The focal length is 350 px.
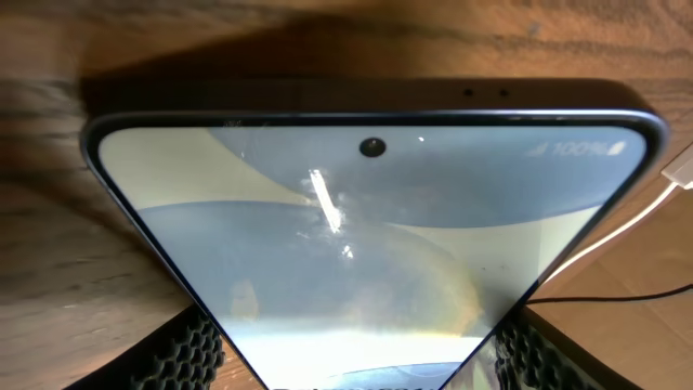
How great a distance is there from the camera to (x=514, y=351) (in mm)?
83

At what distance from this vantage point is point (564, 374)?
66 mm

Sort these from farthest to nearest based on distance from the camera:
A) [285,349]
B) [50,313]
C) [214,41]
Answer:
[285,349]
[50,313]
[214,41]

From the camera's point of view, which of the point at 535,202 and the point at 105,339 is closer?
the point at 535,202

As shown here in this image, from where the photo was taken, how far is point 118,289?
0.250 ft

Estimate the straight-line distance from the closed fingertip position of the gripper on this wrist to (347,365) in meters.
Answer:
0.024

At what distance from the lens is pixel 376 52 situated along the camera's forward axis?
0.216 ft

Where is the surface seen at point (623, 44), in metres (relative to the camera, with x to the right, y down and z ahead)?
(0.090, -0.049, 0.114)

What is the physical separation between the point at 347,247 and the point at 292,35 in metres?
0.038

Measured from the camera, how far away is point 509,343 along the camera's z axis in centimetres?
8.6

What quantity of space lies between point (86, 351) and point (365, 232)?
0.078m

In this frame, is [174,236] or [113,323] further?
[113,323]

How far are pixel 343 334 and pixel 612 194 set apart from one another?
6.8cm

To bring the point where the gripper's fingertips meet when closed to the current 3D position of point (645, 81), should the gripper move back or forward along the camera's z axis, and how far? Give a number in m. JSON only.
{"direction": "forward", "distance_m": 0.054}

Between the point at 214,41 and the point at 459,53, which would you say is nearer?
the point at 214,41

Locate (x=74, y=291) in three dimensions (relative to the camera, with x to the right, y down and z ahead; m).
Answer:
(-0.055, 0.019, 0.070)

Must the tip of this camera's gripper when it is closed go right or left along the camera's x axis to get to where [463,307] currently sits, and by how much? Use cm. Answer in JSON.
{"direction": "right", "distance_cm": 2.9}

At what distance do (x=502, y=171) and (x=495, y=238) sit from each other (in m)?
0.018

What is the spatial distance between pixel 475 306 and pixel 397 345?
0.028m

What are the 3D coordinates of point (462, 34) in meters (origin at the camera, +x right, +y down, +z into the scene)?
(0.024, -0.034, 0.074)

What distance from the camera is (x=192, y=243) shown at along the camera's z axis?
0.203ft

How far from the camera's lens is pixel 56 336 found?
3.02 inches

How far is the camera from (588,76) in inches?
4.67

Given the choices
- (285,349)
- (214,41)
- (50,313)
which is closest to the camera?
(214,41)

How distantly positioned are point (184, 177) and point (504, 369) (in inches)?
3.46

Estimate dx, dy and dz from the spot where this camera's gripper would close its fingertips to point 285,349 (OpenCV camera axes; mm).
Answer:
(-17, 10, 4)

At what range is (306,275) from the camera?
0.072 metres
